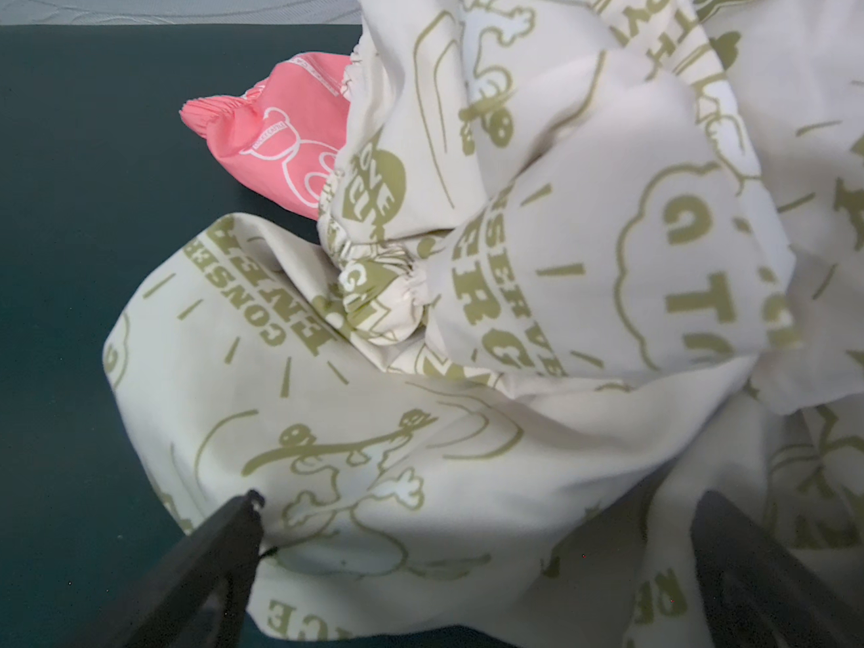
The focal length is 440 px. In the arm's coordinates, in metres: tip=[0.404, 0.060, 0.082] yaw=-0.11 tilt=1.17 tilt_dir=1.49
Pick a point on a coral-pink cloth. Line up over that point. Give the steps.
Coral-pink cloth: at (280, 125)
Where the gripper would land: (453, 523)
Error right in the image ≈ -0.095 m
Error up in the image ≈ 0.189 m
Image right, in the arm's axes = (cos(yaw), sin(yaw)) = (cos(-0.11), sin(-0.11)) = (0.994, -0.110)
Image up, in the arm's axes = (-sin(yaw), cos(yaw)) = (0.110, 0.994)
Move = error right × image right + error up × image up = -0.095 × (0.994, -0.110) + 0.189 × (0.110, 0.994) = (-0.074, 0.198) m
Goal = tip + move = (0.404, 0.060) + (-0.074, 0.198) = (0.330, 0.258) m
Distance to move = √((-0.074)² + 0.198²) = 0.211 m
Lined up already (within 0.02 m)? 0.211 ≥ 0.02, so no
